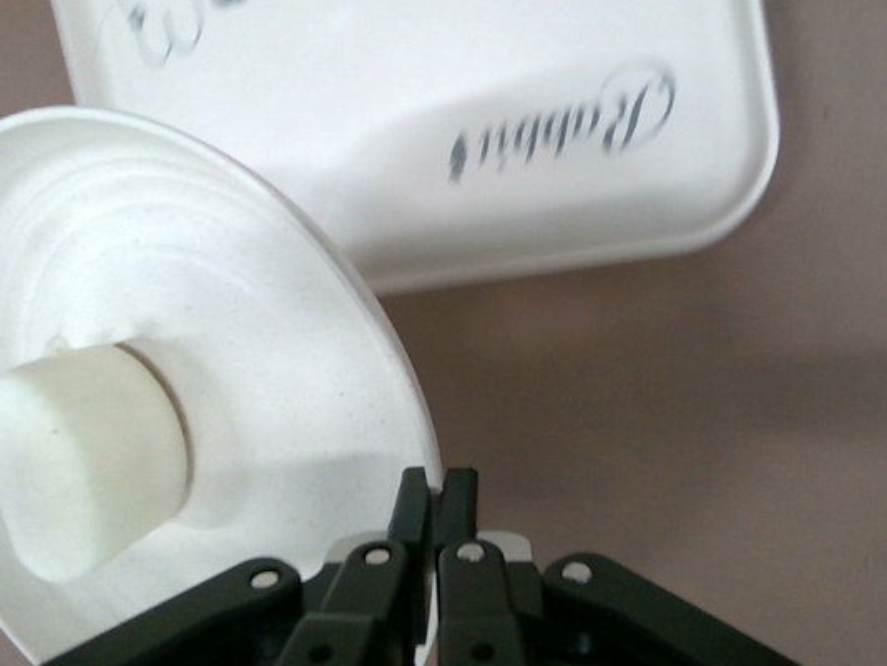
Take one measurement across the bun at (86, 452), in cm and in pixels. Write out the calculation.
Actual size ≈ 5.7 cm
Edge pixels: (54, 354), (120, 552)
Size in pixels = √((120 - 54)² + (552 - 354)²) = 209 px
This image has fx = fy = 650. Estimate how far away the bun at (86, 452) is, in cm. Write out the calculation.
Distance from the camera = focal length · actual size / size in pixels = 650 · 5.7 / 209 = 17.7 cm
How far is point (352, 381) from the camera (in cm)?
16.4
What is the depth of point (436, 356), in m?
0.267
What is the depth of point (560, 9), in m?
0.219
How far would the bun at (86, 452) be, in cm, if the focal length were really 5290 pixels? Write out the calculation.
Distance from the camera = focal length · actual size / size in pixels = 5290 · 5.7 / 209 = 144.3 cm
